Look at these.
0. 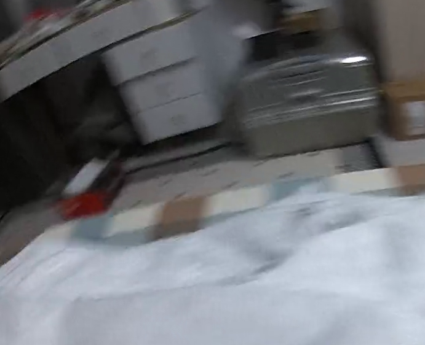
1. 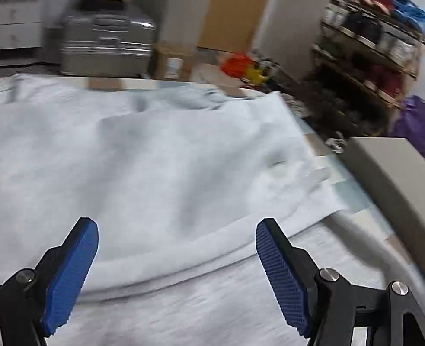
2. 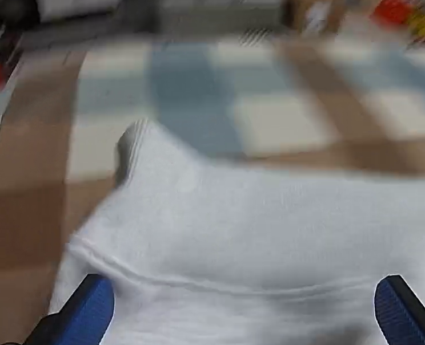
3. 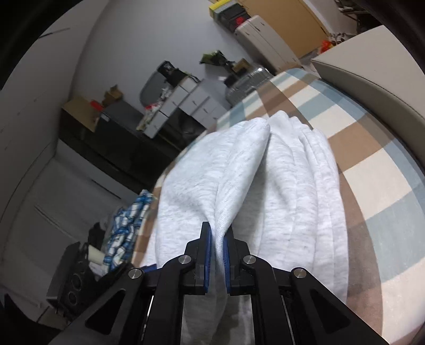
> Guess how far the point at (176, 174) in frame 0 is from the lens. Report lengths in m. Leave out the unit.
1.50
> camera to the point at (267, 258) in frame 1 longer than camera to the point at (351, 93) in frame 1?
no
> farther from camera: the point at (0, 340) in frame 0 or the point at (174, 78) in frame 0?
point at (174, 78) in frame 0
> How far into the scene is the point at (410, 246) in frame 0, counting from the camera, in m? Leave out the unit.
0.20
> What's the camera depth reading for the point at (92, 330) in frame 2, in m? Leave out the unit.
0.10
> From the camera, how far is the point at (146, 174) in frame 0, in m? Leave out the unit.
1.60
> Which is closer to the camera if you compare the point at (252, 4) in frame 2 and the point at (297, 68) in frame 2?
point at (297, 68) in frame 2
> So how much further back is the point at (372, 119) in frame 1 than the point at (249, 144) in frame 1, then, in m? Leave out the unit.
0.94
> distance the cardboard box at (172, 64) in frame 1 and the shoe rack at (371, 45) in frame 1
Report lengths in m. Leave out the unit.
1.11
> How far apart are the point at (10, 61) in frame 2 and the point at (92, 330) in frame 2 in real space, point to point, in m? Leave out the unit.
1.35
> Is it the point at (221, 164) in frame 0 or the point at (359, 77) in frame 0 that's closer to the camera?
point at (359, 77) in frame 0
